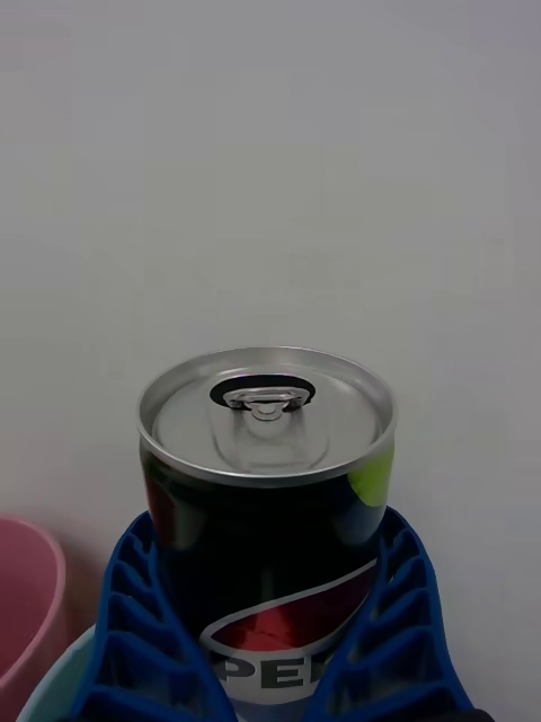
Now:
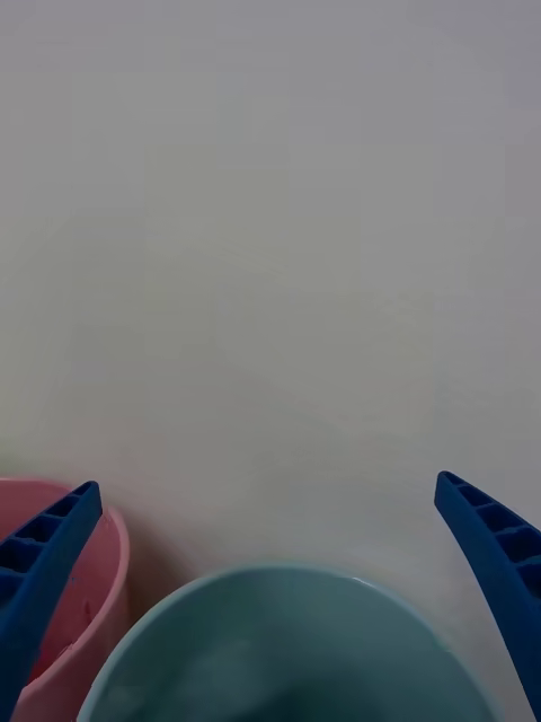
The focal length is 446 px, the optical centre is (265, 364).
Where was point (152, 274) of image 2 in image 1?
[74, 309]
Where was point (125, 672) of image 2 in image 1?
[56, 700]
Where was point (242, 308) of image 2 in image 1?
[160, 337]
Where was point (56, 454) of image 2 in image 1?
out of view
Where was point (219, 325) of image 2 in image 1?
[140, 354]
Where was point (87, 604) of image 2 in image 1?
[32, 636]
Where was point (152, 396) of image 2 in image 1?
[84, 425]
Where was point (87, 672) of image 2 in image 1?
[20, 706]
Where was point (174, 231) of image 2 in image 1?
[91, 268]
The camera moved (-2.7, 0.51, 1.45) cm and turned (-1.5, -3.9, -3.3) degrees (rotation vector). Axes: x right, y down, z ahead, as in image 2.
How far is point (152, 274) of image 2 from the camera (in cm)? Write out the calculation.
Match in image 1: (74, 309)
Lens distortion: small
With the camera's turn undone = (74, 309) rotated by (1.5, 3.9, 3.3) degrees = (112, 289)
Disparity in x = 112 - 152 = -40 px
Pixels from centre = 112 - 265 = -153 px
Depth = (focal length * move right - pixels from centre * move ahead) / disparity = (446 * (-2.7) - (-153) * 1.45) / (-40) = (-1204.2 - (-221.85)) / (-40) = -982.35 / (-40) = 24.6 cm
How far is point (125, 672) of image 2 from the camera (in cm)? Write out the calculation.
Match in image 1: (56, 700)
Lens distortion: too large to triangulate
Depth ≈ 19.2 cm
